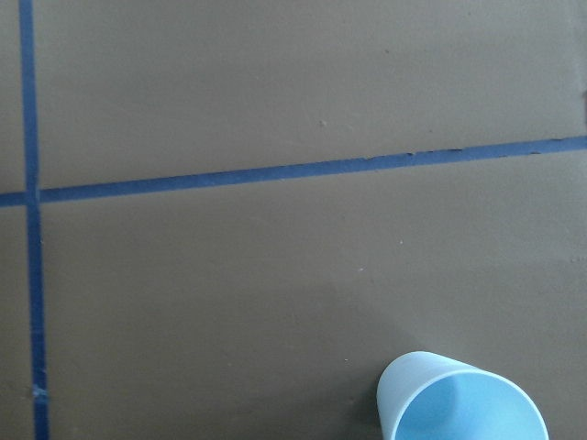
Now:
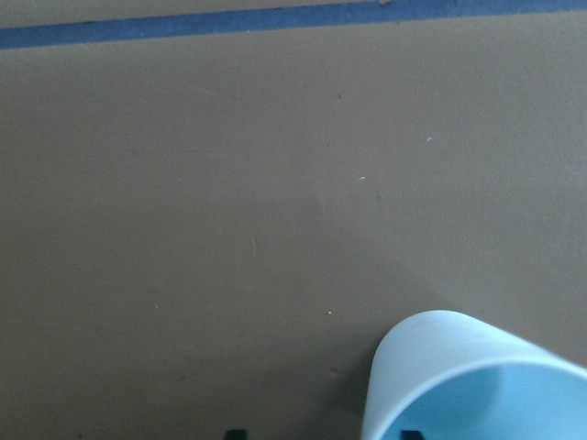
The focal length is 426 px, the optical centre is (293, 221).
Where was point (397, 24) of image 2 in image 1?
[376, 171]
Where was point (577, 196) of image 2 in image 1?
[495, 274]
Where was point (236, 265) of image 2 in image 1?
[282, 332]
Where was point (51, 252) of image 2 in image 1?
[156, 331]
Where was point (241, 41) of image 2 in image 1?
[278, 185]
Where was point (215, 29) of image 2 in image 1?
[261, 178]
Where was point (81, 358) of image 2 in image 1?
[179, 404]
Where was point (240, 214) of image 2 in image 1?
[283, 298]
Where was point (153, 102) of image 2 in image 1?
[222, 227]
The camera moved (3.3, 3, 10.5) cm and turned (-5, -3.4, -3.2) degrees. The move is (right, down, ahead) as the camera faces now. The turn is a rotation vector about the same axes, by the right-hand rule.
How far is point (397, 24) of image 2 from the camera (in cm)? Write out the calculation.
Same point in image 1: (376, 171)
Lens distortion: small
With the camera's turn undone = (376, 171) rotated by (5, 3.4, 3.2) degrees = (408, 137)
Shift in y = 137 - 24 = 113 px
Pixels from centre = 137 - 221 = -84 px
Depth = (focal length × move down - pixels from centre × move ahead) / shift = (426 × 3 - (-84) × 10.5) / 113 = (1278 - (-882)) / 113 = 2160 / 113 = 19.1 cm
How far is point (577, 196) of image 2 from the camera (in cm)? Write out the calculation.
Same point in image 1: (495, 274)
Lens distortion: small
With the camera's turn undone = (495, 274) rotated by (5, 3.4, 3.2) degrees = (523, 250)
Shift in x = 523 - 577 = -54 px
Pixels from centre = 523 - 293 = 230 px
Depth = (focal length × move right - pixels from centre × move ahead) / shift = (426 × 3.3 - 230 × 10.5) / (-54) = (1405.8 - 2415) / (-54) = -1009.2 / (-54) = 18.7 cm
